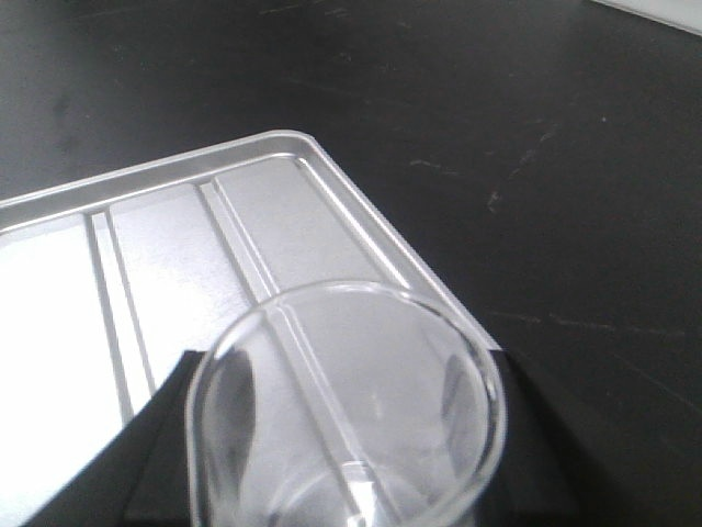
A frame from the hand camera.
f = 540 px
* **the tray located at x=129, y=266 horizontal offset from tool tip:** Left by 8 centimetres.
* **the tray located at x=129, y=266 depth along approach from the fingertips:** 7 centimetres.
